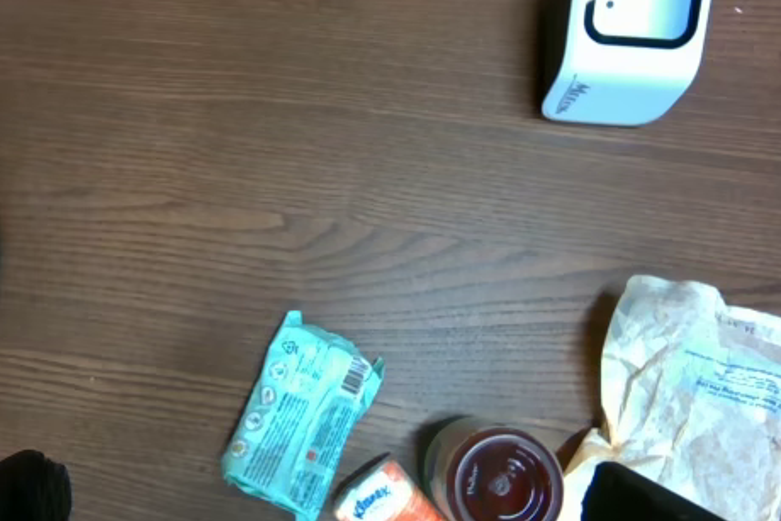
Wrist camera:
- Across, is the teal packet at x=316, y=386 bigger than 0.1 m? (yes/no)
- No
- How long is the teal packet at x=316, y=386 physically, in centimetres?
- 11.5 cm
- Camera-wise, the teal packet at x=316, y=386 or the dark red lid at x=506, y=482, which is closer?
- The dark red lid
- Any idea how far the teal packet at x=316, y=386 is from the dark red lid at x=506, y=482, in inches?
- 5.1 in
